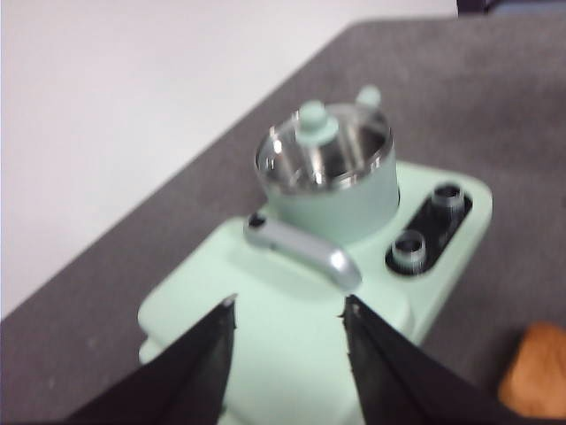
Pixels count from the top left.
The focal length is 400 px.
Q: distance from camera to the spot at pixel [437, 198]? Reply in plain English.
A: 44.1 centimeters from the camera.
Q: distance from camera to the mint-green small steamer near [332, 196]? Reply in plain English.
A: 40.5 centimeters from the camera.
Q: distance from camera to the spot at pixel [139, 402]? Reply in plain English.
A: 7.2 centimeters from the camera.
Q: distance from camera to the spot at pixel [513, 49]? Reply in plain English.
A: 75.4 centimeters from the camera.
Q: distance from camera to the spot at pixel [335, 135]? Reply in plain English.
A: 43.5 centimeters from the camera.
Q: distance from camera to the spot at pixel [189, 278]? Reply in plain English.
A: 44.6 centimeters from the camera.
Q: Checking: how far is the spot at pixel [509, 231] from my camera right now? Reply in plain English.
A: Around 47.3 centimeters.
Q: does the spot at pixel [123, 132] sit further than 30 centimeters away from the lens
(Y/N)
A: Y
